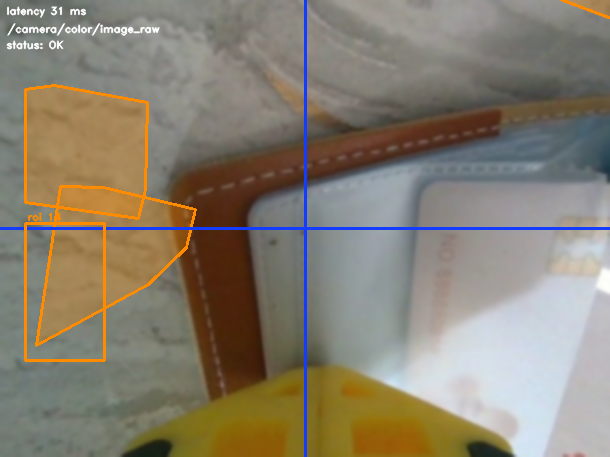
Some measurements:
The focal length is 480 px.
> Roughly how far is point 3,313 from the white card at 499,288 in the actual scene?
77 mm.
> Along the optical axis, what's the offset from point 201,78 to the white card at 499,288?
23 mm.
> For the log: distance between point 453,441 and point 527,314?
33 mm.
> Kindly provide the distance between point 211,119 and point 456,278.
50 mm.
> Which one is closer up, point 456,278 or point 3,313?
Point 3,313.
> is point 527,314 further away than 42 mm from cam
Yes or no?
Yes.
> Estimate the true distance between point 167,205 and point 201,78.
18 mm.
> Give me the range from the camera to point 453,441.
63 mm.
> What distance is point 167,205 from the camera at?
65 mm.
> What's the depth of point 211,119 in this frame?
64 mm.
